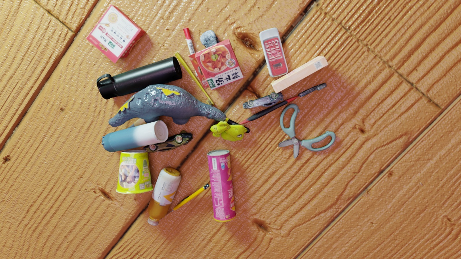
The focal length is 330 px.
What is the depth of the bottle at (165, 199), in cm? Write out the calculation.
Edge pixels: (173, 168), (152, 225)
True span parallel to the image plane ≈ 19.3 cm
Span in the image = sqrt((173 - 152)^2 + (225 - 168)^2) = 61 px
Distance from the camera = focal length * true span / span in the image = 330 * 19.3 / 61 = 104.4 cm
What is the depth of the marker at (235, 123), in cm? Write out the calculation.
Edge pixels: (225, 119), (249, 131)
True span parallel to the image plane ≈ 8.2 cm
Span in the image = sqrt((249 - 225)^2 + (131 - 119)^2) = 27 px
Distance from the camera = focal length * true span / span in the image = 330 * 8.2 / 27 = 100.2 cm
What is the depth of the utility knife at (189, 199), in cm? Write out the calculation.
Edge pixels: (169, 212), (210, 184)
True span parallel to the image plane ≈ 15.6 cm
Span in the image = sqrt((210 - 169)^2 + (212 - 184)^2) = 50 px
Distance from the camera = focal length * true span / span in the image = 330 * 15.6 / 50 = 103.0 cm
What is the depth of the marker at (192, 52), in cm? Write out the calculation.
Edge pixels: (186, 27), (197, 76)
True span parallel to the image plane ≈ 14.8 cm
Span in the image = sqrt((197 - 186)^2 + (76 - 27)^2) = 50 px
Distance from the camera = focal length * true span / span in the image = 330 * 14.8 / 50 = 97.7 cm
